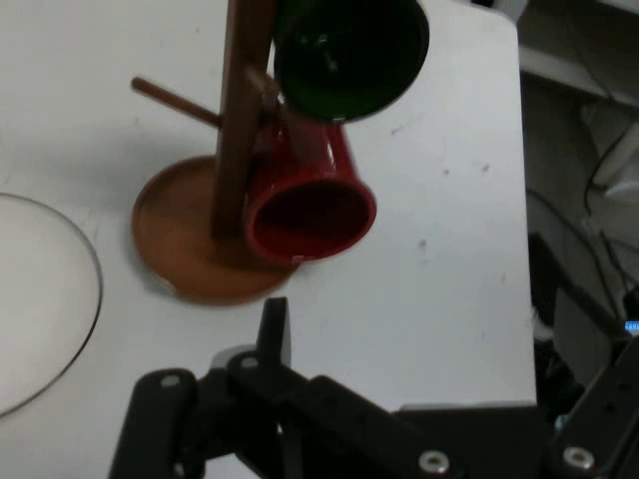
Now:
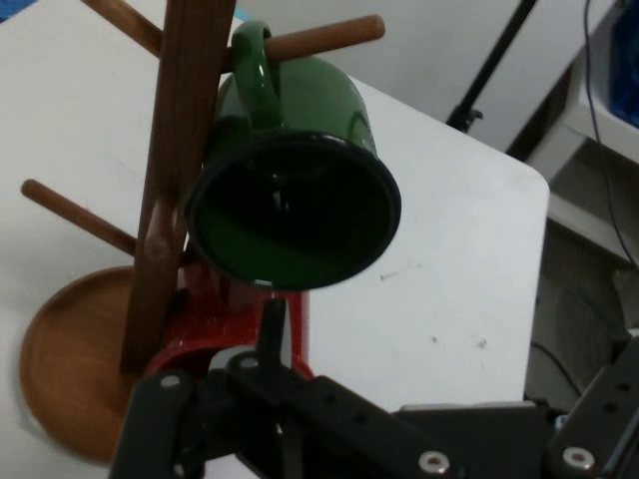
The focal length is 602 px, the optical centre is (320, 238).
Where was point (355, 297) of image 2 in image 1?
[375, 151]
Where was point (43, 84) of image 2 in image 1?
[59, 19]
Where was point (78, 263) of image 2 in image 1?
[146, 164]
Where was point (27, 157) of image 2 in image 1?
[71, 84]
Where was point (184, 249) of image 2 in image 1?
[259, 113]
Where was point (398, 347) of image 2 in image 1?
[419, 183]
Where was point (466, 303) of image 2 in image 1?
[467, 139]
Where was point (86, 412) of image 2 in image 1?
[196, 269]
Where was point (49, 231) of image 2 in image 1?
[113, 142]
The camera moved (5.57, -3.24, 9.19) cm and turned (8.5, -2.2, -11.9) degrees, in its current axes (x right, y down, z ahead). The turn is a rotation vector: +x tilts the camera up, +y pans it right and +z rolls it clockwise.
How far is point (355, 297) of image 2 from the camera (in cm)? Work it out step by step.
Match in image 1: (375, 151)
Lens distortion: small
Corrected for the turn = (375, 151) rotated by (-8.5, 2.2, 11.9) degrees = (405, 256)
Disparity in x = 405 - 355 = 50 px
Pixels from centre = 405 - 320 = 85 px
Depth = (focal length * move right - pixels from centre * move ahead) / disparity = (602 * 5.57 - 85 * 9.19) / 50 = (3353.14 - 781.15) / 50 = 2571.99 / 50 = 51.4 cm
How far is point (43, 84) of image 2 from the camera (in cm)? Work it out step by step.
Match in image 1: (59, 19)
Lens distortion: small
Corrected for the turn = (59, 19) rotated by (-8.5, 2.2, 11.9) degrees = (136, 74)
Disparity in x = 136 - 43 = 93 px
Pixels from centre = 136 - 320 = -184 px
Depth = (focal length * move right - pixels from centre * move ahead) / disparity = (602 * 5.57 - (-184) * 9.19) / 93 = (3353.14 - (-1690.96)) / 93 = 5044.1 / 93 = 54.2 cm
